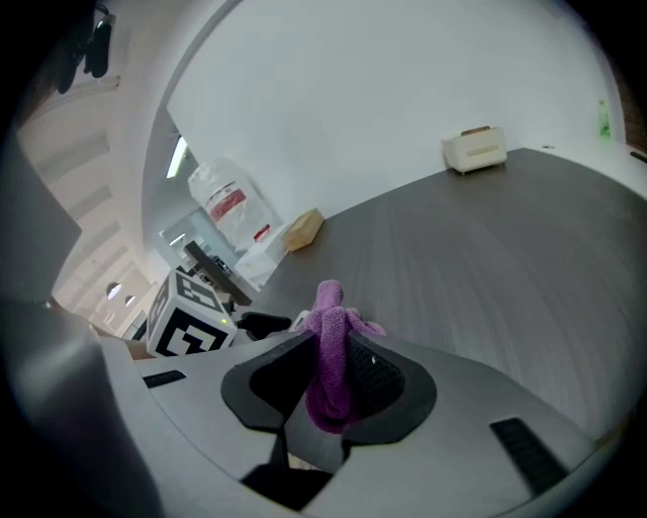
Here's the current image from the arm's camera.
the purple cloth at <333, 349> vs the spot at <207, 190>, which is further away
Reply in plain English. It's the spot at <207, 190>.
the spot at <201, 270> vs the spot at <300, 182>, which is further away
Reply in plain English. It's the spot at <201, 270>.
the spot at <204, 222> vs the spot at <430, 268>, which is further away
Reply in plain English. It's the spot at <204, 222>.
